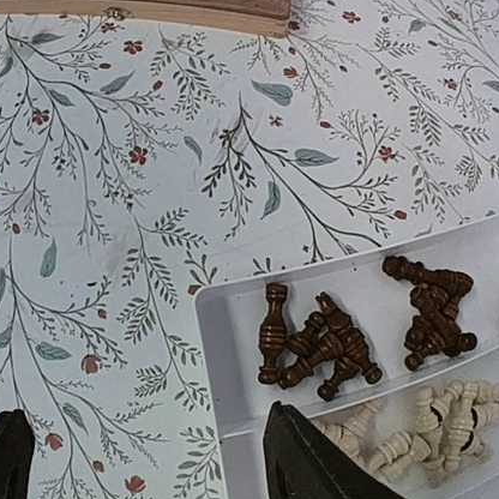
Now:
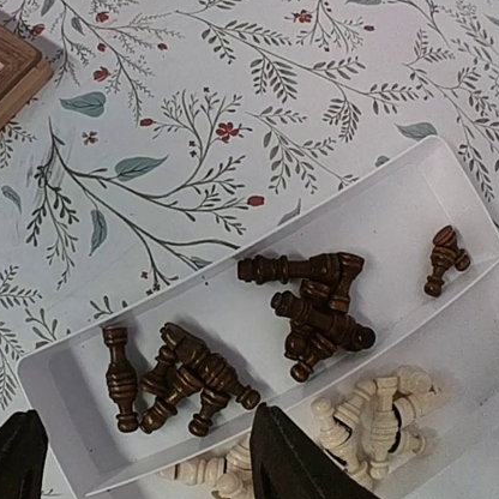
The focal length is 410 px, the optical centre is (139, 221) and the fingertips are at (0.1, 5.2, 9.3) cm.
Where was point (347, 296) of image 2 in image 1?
[457, 308]
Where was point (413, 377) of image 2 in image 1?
[491, 387]
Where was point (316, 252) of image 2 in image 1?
[440, 267]
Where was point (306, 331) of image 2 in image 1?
[426, 327]
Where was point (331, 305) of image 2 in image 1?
[445, 311]
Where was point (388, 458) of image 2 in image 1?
[459, 454]
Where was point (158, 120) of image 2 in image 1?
[335, 126]
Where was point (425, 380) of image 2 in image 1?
out of view
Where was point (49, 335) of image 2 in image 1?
[206, 280]
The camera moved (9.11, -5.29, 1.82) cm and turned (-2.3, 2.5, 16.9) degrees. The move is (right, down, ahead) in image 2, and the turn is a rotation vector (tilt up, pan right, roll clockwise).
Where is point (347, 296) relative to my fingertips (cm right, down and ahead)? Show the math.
In image 1: (457, 308)
Lens distortion: too large to triangulate
Depth ≈ 19.4 cm
Right of the camera ≈ 10.9 cm
Down from the camera ≈ 3.9 cm
From the fingertips = (right, down, depth) - fingertips = (10.9, 3.9, 19.4) - (0.1, 5.2, 9.3) = (10.8, -1.3, 10.1) cm
Would the fingertips close on that exact spot? no
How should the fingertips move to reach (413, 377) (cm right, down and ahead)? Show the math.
In image 1: (491, 387)
Lens distortion: too large to triangulate
Depth ≈ 16.9 cm
Right of the camera ≈ 14.2 cm
Down from the camera ≈ 8.1 cm
From the fingertips = (right, down, depth) - fingertips = (14.2, 8.1, 16.9) - (0.1, 5.2, 9.3) = (14.1, 2.9, 7.6) cm
Would the fingertips close on that exact spot? no
